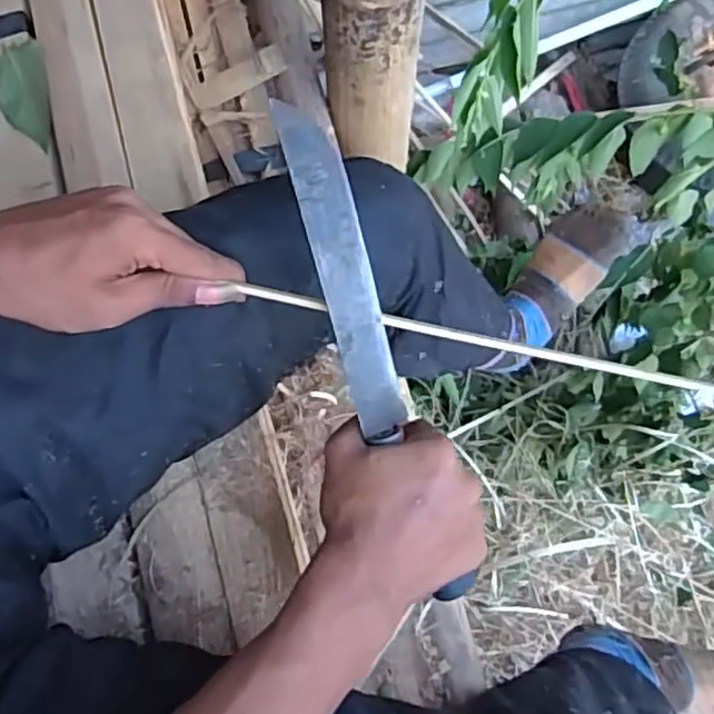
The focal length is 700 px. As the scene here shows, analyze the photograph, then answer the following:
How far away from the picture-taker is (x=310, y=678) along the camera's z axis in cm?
33.6

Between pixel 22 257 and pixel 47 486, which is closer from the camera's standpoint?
pixel 22 257

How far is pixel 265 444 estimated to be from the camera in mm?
473

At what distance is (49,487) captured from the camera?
15.53 inches

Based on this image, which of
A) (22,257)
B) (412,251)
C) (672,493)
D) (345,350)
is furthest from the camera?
(672,493)

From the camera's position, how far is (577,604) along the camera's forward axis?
1.073 metres

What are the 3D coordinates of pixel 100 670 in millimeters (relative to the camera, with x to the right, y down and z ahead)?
(-138, 168, 386)

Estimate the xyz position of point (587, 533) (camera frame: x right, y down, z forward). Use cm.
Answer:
(35.0, 26.6, 107.7)

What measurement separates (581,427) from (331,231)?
713 millimetres

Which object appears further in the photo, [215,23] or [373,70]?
[215,23]

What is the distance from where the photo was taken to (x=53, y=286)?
0.332 metres

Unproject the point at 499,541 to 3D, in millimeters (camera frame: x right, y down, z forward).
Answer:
(218, 279, 1082)

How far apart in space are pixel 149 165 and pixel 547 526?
82.2 centimetres

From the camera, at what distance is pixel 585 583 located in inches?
42.36

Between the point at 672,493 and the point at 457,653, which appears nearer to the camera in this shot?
the point at 457,653

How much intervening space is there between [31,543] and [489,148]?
0.626 metres

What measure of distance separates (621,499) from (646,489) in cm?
6.0

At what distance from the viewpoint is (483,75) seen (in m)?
0.615

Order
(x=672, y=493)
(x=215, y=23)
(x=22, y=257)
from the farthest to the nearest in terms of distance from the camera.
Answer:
(x=672, y=493), (x=215, y=23), (x=22, y=257)

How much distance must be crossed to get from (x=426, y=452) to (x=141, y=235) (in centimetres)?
18.5

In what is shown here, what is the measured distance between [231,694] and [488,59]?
1.734 ft

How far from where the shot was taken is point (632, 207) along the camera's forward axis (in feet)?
4.542

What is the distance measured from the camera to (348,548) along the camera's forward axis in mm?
369
